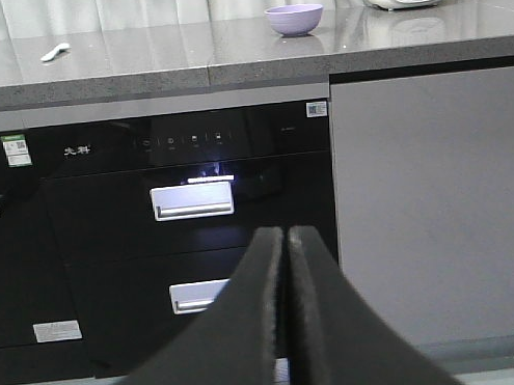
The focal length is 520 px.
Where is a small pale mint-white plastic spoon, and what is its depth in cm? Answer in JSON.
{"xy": [60, 48], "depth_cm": 126.7}
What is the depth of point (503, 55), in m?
0.987
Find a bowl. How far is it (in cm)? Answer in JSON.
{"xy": [293, 20], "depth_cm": 113.8}
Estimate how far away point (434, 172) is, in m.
1.080
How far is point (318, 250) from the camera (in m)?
0.105
